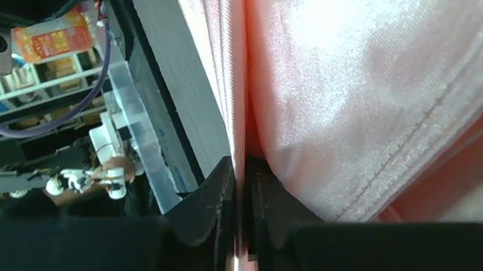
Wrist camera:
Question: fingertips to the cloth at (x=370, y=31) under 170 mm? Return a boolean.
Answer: true

